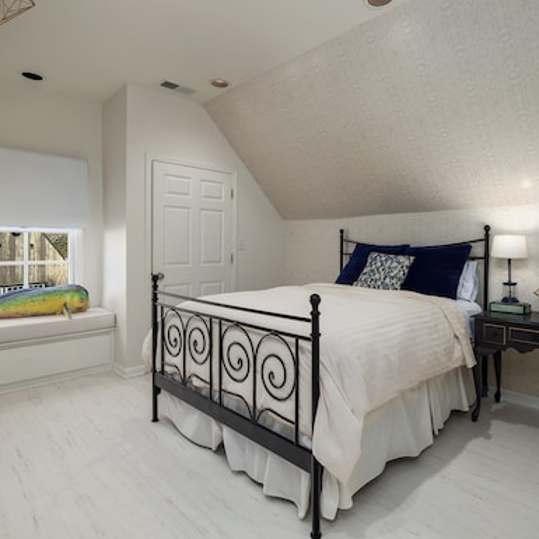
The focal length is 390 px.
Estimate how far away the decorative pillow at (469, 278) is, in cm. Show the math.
Edge pixels: (472, 260), (466, 301)
True size ≈ 33.7 cm
Size in the image = sqrt((472 - 466)^2 + (301 - 260)^2) = 41 px
Depth = focal length * true size / size in the image = 390 * 33.7 / 41 = 320.6 cm
